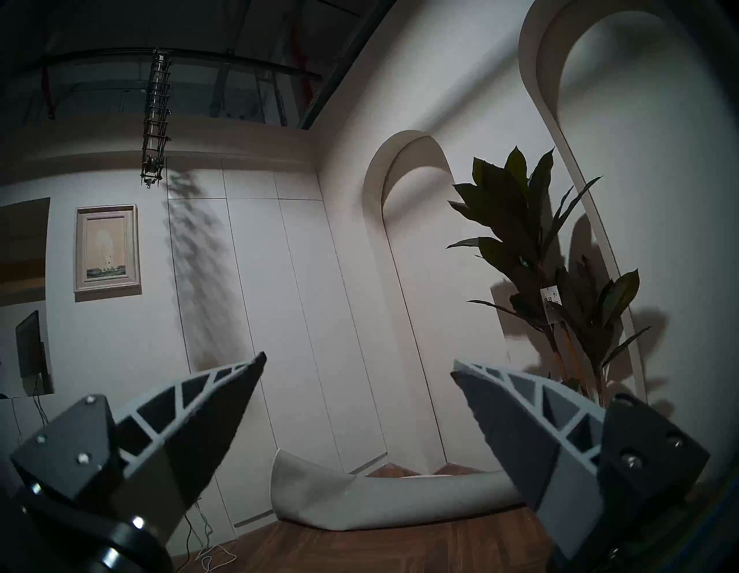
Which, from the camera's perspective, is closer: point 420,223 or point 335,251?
point 420,223

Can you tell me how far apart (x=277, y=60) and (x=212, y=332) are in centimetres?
385.1

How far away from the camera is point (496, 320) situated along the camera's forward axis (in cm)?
147.3

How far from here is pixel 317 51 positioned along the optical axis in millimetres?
3471

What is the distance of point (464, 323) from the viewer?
164.7 centimetres

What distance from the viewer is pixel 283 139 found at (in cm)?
242.0

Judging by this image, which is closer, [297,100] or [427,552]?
[427,552]

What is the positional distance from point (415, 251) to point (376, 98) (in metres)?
1.084

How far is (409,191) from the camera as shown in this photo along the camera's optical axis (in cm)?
190.4

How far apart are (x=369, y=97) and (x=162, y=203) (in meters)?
1.616

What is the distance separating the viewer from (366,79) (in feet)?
6.124

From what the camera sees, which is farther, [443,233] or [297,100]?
[297,100]

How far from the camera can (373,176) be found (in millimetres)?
2031

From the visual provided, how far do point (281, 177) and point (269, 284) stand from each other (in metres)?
0.958

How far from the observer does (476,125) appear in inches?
49.03

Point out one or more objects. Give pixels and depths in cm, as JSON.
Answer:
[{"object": "potted plant", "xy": [559, 280], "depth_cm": 95.1}]

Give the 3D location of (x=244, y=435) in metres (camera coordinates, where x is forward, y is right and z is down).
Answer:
(1.648, -0.744, 0.944)

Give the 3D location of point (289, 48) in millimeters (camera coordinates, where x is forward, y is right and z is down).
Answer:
(3363, -994, -3215)
